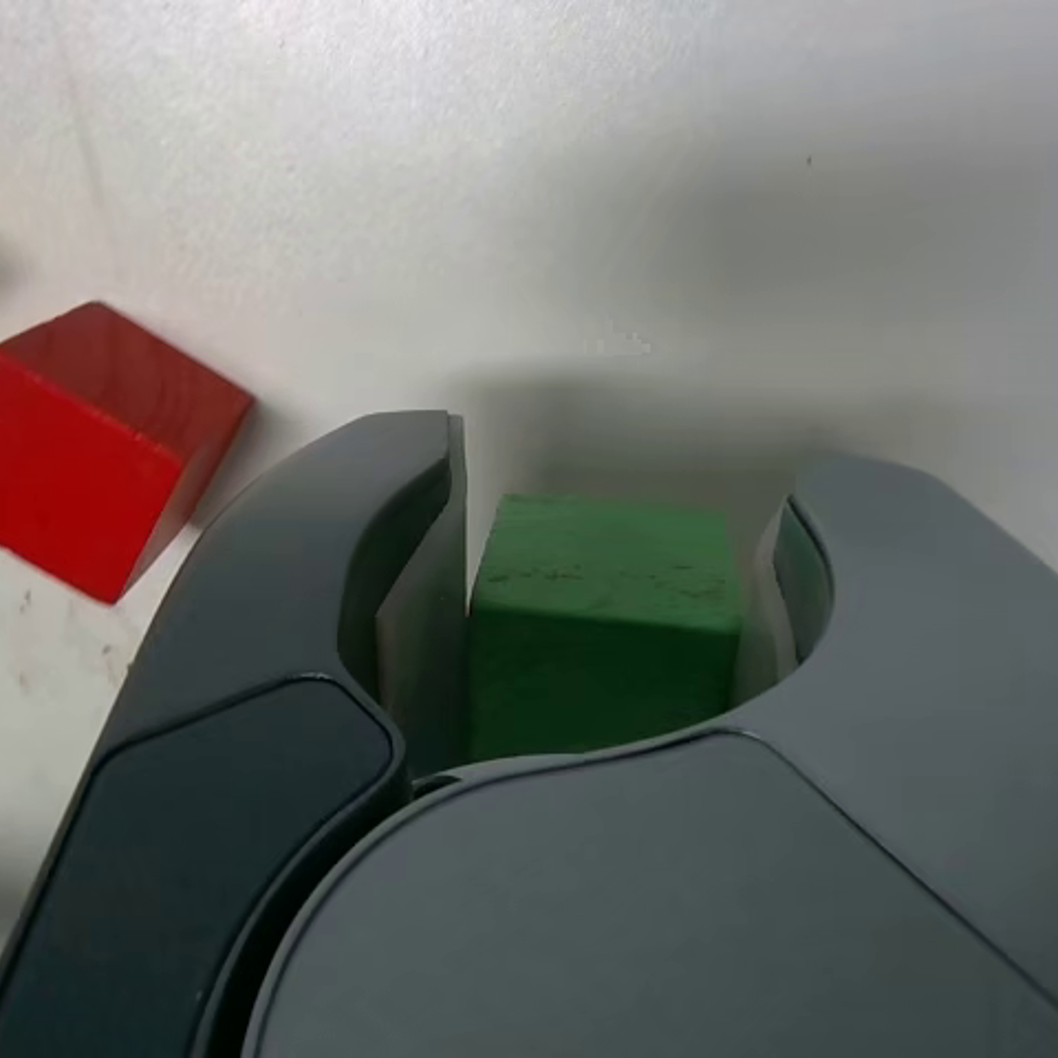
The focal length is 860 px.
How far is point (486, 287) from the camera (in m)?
0.17
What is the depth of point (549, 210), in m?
0.17
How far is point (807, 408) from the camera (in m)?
0.18
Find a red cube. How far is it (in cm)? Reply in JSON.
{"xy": [98, 430], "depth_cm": 16.2}
